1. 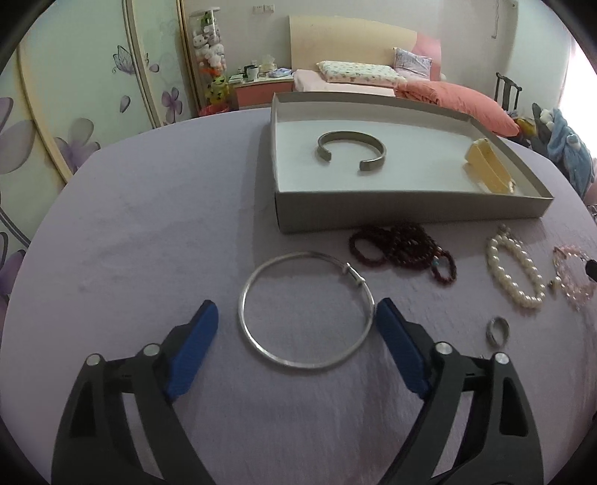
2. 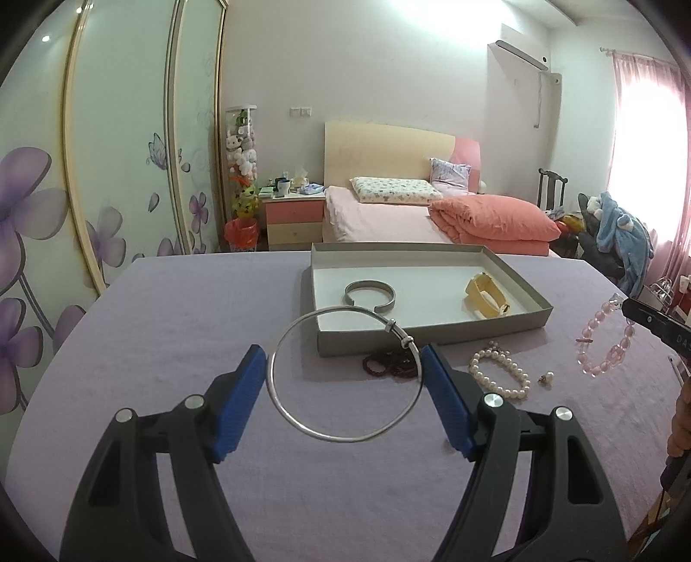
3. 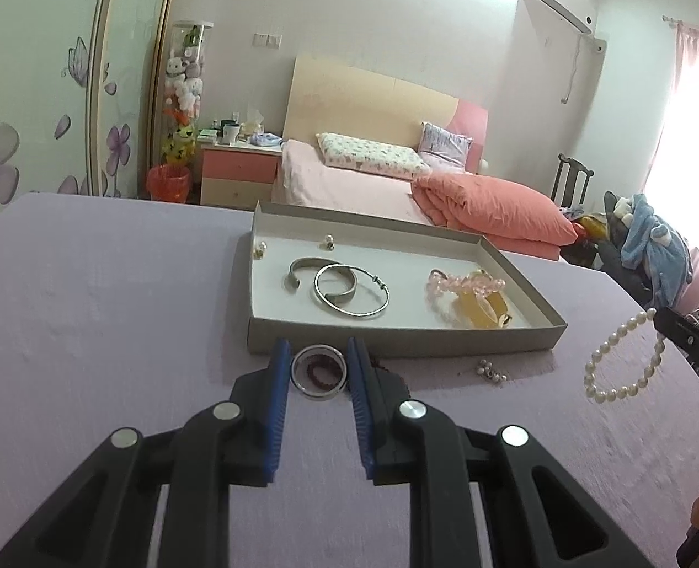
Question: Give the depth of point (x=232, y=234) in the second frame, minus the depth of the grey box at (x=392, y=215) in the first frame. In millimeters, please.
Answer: 1678 mm

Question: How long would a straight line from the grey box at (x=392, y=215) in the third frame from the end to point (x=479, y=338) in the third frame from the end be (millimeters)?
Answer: 103 mm

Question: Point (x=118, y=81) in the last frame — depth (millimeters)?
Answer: 1109 mm

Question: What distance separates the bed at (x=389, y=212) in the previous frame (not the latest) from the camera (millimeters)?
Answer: 1661 mm

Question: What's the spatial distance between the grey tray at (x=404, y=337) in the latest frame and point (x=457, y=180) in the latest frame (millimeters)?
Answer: 1318 mm

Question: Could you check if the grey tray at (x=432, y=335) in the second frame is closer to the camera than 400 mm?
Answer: yep

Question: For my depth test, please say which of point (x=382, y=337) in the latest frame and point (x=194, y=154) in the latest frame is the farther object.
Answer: point (x=194, y=154) in the latest frame

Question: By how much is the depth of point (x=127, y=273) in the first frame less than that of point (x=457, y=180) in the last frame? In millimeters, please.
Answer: 1262 mm

